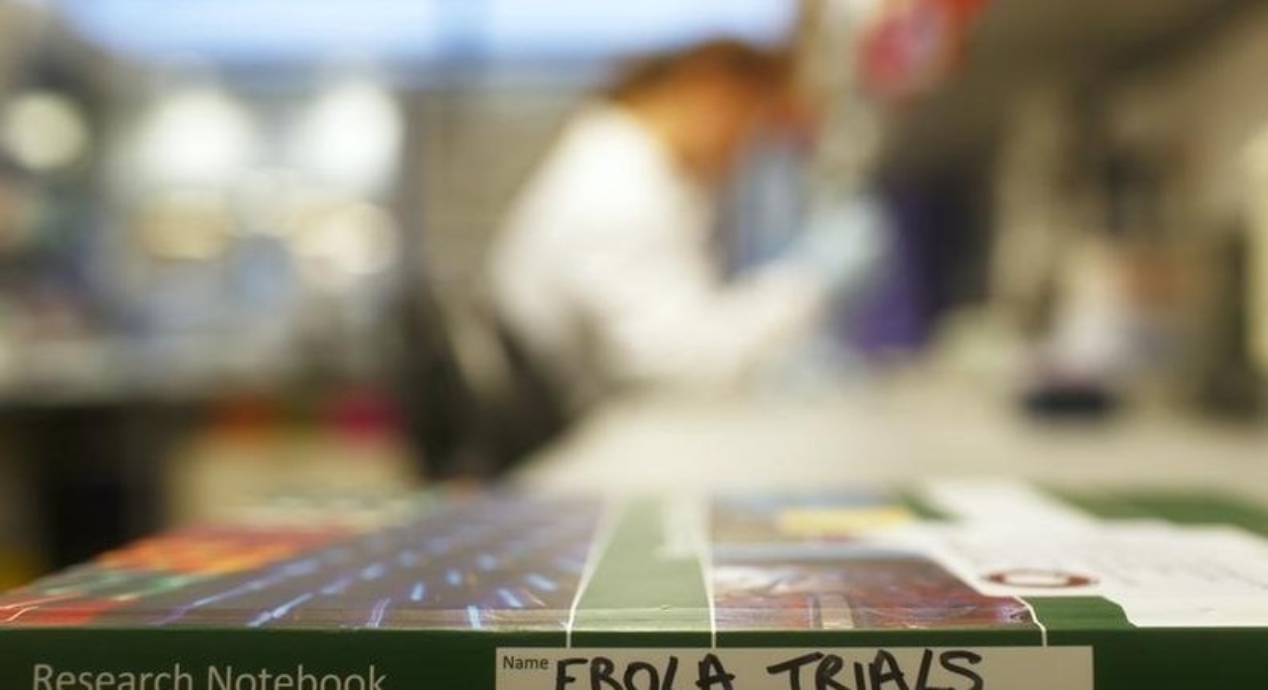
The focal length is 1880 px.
How far into the scene is the blurred person, counting from the camera, in m?
=> 3.78 m
